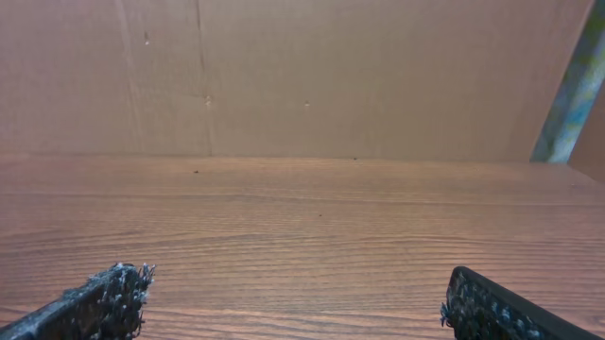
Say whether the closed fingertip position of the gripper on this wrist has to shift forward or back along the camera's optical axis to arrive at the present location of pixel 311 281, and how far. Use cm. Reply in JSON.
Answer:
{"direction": "forward", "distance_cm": 23.9}

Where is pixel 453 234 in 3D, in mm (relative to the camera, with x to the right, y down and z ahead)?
(206, 89, 410)

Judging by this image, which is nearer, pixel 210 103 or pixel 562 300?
pixel 562 300

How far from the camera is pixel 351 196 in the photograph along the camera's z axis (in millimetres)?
497

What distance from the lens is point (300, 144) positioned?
62.6cm

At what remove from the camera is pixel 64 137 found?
630 millimetres

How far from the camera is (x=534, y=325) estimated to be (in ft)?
0.201

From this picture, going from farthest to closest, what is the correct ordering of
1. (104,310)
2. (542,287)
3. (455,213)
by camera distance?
(455,213) → (542,287) → (104,310)

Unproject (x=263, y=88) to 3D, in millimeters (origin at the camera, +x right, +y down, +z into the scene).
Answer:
(-69, -152, 582)

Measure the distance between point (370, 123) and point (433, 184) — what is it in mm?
166

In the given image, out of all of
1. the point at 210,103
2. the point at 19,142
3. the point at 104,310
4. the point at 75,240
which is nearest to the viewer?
the point at 104,310

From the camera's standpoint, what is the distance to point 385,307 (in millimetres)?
305

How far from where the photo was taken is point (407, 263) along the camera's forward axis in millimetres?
361

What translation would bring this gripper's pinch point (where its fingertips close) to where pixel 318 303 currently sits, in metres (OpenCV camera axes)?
(0.019, 0.102, 0.214)

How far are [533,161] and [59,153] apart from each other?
3.266 ft

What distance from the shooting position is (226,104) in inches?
23.48

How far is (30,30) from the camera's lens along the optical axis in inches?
21.61

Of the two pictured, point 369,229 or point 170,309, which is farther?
point 369,229

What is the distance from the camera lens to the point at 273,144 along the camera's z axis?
62.8 cm

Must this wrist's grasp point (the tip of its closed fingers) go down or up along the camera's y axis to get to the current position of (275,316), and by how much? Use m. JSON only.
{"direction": "down", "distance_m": 0.108}

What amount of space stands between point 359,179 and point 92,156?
0.550 meters

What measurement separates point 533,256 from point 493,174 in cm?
23.7

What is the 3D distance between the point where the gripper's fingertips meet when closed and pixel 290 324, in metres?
0.223

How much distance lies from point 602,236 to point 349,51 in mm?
461

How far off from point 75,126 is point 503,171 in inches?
33.70

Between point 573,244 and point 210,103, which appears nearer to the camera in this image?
point 573,244

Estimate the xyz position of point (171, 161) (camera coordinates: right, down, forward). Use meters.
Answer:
(-0.257, -0.015, 0.614)
